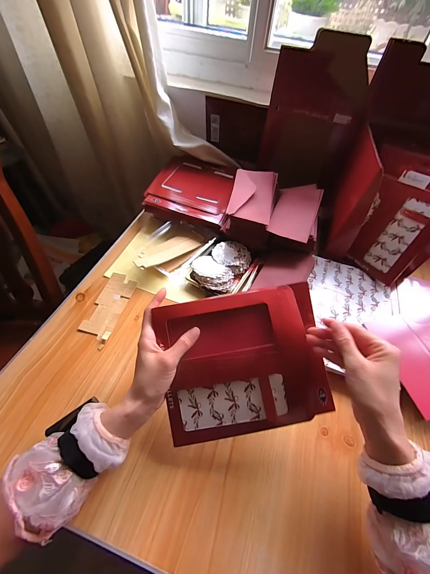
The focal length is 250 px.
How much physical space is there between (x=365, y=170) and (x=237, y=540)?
62.7 cm

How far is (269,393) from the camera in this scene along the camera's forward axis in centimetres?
34.3

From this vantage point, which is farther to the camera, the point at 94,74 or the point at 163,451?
the point at 94,74

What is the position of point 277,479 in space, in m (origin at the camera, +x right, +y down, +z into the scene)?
(0.089, 0.274, 0.356)

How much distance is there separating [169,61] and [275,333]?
2.574ft

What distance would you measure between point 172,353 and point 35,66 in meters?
0.890

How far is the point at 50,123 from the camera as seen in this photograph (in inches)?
32.02

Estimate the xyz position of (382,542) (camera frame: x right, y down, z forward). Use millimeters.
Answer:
(177, 271, 265)

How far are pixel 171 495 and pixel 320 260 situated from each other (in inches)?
20.54

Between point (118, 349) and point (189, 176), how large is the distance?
0.532 m

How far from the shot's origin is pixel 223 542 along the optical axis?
315mm

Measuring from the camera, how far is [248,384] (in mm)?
346

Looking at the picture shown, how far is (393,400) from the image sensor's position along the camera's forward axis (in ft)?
0.910

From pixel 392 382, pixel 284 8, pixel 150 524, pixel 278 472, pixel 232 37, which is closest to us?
pixel 392 382

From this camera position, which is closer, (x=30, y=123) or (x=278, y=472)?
(x=278, y=472)

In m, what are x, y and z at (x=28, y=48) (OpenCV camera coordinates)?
(-0.487, -0.624, 0.653)

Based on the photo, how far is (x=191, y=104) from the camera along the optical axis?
2.232 ft

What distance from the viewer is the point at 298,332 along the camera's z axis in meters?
0.338

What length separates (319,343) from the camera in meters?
0.357

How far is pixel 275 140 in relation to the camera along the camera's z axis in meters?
0.668

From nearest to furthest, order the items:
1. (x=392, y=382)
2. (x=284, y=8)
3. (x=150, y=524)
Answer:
(x=392, y=382) < (x=150, y=524) < (x=284, y=8)

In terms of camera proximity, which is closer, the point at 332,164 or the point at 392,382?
the point at 392,382

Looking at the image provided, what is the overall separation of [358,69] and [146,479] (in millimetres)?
827
